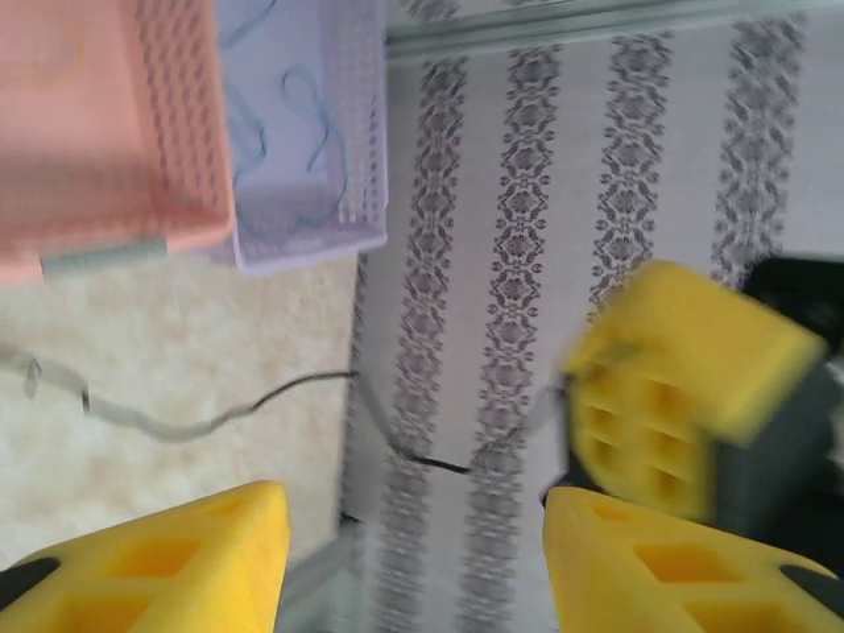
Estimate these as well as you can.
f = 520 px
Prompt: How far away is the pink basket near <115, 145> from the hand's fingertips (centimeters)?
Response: The pink basket near <115, 145> is 39.9 centimeters away.

